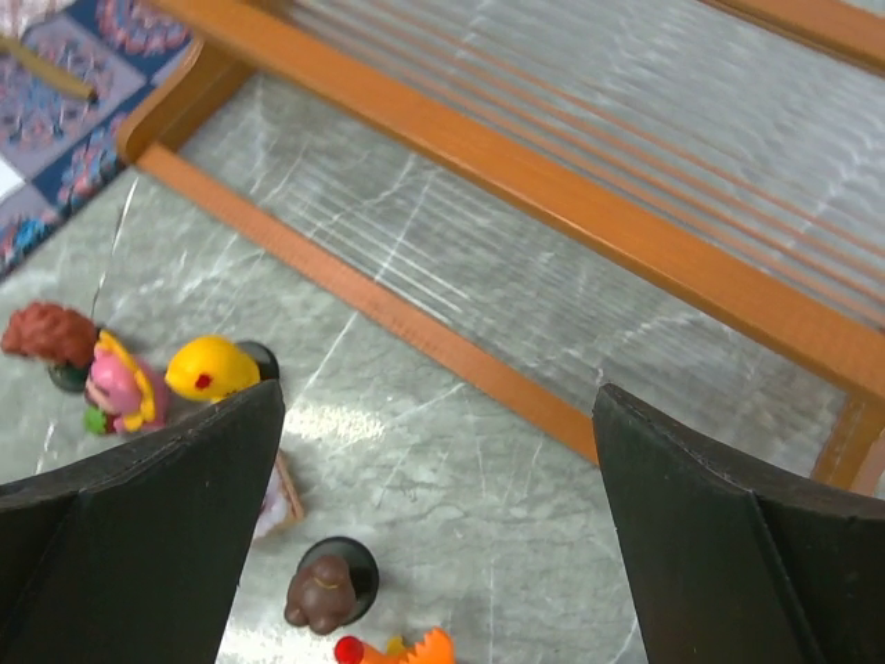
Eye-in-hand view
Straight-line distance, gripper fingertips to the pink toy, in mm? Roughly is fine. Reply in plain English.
The gap is 224 mm.
